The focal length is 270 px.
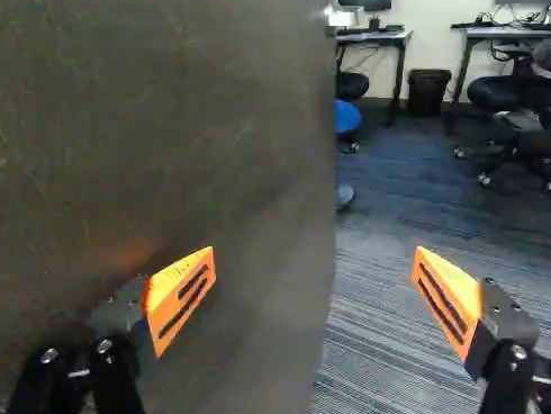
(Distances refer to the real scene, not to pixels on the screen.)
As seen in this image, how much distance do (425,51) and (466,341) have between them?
9.876 feet

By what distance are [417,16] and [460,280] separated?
296.9 centimetres

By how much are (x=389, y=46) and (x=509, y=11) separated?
984 mm

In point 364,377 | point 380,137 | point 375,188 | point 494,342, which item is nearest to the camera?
point 494,342

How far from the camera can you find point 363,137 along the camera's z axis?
2290mm

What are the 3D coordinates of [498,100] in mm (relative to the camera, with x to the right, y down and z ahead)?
(1243, -592, 1326)

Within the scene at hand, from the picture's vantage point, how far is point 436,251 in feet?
4.025

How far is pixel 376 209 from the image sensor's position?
1.526 meters

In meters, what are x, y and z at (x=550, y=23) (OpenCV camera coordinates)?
(2.142, -1.439, 1.739)

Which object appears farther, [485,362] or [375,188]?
[375,188]

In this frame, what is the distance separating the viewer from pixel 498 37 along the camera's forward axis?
5.638ft

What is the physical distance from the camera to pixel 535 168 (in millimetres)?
1558

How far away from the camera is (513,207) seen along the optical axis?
1370 millimetres

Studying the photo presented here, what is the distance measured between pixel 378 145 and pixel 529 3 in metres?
1.591

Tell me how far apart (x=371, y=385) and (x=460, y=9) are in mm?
2834

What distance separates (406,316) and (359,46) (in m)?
2.652

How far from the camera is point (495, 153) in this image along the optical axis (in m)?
1.783

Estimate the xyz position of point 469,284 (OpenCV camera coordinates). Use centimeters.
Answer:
(10.0, 4.0, 12.9)

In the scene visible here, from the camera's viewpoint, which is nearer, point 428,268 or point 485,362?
point 485,362

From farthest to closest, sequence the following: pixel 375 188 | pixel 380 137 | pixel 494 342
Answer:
1. pixel 380 137
2. pixel 375 188
3. pixel 494 342

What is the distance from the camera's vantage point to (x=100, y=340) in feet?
0.379

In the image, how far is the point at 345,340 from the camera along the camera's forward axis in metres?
0.996
